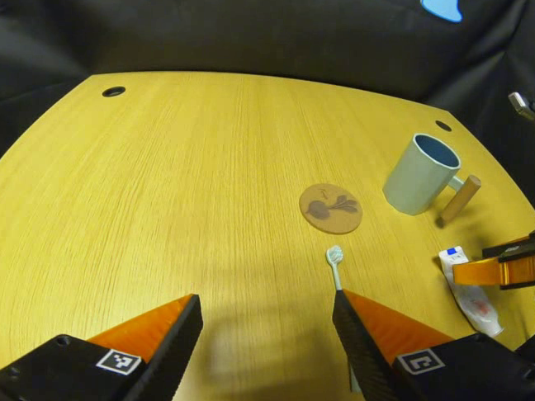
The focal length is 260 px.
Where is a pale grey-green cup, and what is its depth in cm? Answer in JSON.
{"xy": [429, 162], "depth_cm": 27.1}
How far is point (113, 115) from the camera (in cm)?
41.2
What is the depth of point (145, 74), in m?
0.567
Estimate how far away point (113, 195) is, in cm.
28.7
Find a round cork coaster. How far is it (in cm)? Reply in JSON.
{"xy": [330, 207], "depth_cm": 31.7}
